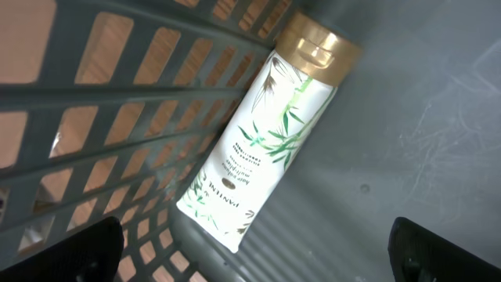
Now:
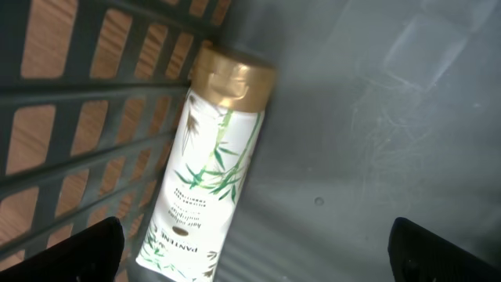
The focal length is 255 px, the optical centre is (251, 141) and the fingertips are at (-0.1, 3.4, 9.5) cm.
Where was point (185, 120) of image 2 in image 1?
[262, 79]
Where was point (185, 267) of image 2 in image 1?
[221, 219]
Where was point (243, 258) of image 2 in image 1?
[276, 226]
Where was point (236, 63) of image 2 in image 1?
[328, 32]
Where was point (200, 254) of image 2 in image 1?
[239, 210]
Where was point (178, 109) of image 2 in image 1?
[255, 70]
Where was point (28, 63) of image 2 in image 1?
out of view
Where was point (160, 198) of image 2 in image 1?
[217, 150]
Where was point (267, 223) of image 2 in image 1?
[308, 198]
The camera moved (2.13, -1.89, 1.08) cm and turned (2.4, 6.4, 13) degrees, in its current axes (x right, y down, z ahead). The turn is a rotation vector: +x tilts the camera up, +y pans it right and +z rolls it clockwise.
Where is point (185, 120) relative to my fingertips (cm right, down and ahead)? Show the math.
Match in image 1: (262, 79)
Lens distortion: small
Without the rotation = (262, 79) rotated by (-2.4, -6.4, -13) degrees = (221, 92)
Shift in x = 221 - 185 = 36 px
Pixels from centre = 221 - 251 = -30 px
Depth = (focal length · move right - pixels from centre · move ahead) / shift = (255 · 2.13 - (-30) · 1.08) / 36 = (543.15 - (-32.4)) / 36 = 575.55 / 36 = 16.0 cm
Right of the camera = (x - centre x) · depth / focal length = (185 - 251) · 16.0 / 255 = -4.1 cm
Down from the camera = (y - centre y) · depth / focal length = (120 - 141) · 16.0 / 255 = -1.3 cm
Offset = (right, down, depth) - fingertips = (-4.1, -1.3, 16.0) - (-0.1, 3.4, 9.5) = (-4.0, -4.7, 6.5) cm
Would closing now pinch that exact spot? no
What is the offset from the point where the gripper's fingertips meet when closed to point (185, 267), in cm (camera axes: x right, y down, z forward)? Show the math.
Match in image 1: (221, 219)
Lens distortion: small
Without the rotation = (221, 219) rotated by (-2.4, -6.4, -13) degrees = (212, 240)
Shift in x = 212 - 185 = 27 px
Pixels from centre = 212 - 251 = -39 px
Depth = (focal length · move right - pixels from centre · move ahead) / shift = (255 · 2.13 - (-39) · 1.08) / 27 = (543.15 - (-42.12)) / 27 = 585.27 / 27 = 21.7 cm
Right of the camera = (x - centre x) · depth / focal length = (185 - 251) · 21.7 / 255 = -5.6 cm
Down from the camera = (y - centre y) · depth / focal length = (267 - 141) · 21.7 / 255 = 10.7 cm
Offset = (right, down, depth) - fingertips = (-5.6, 10.7, 21.7) - (-0.1, 3.4, 9.5) = (-5.5, 7.3, 12.2) cm
Would closing now pinch that exact spot? no
